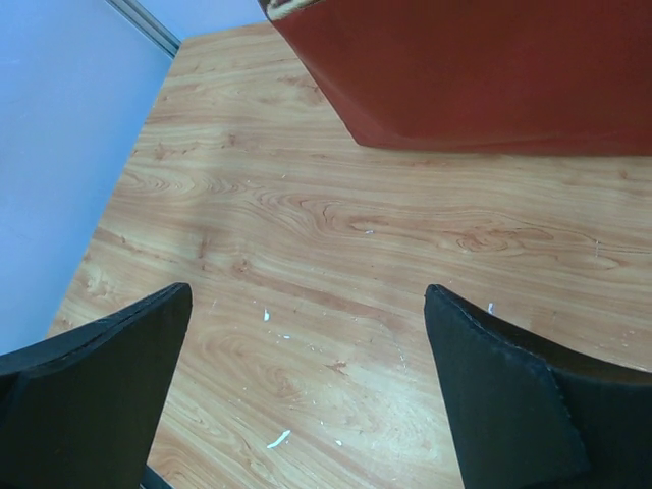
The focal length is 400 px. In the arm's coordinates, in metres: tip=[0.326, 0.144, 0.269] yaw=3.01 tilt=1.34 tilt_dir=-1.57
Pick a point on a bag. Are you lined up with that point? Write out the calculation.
Bag: at (537, 76)
Spot straight below the gripper: (455, 370)
Error right in the image ≈ 0.109 m
Error up in the image ≈ 0.172 m
Image right, in the arm's axes = (cos(yaw), sin(yaw)) = (cos(3.01), sin(3.01)) = (-0.991, 0.131)
Image up, in the arm's axes = (-sin(yaw), cos(yaw)) = (-0.131, -0.991)
Move = error right × image right + error up × image up = 0.109 × (-0.991, 0.131) + 0.172 × (-0.131, -0.991) = (-0.131, -0.156) m
Target = tip + move = (0.326, 0.144) + (-0.131, -0.156) = (0.195, -0.012) m
Distance to move = √((-0.131)² + (-0.156)²) = 0.204 m
Lined up (within 0.02 m)? 0.204 ≥ 0.02, so no
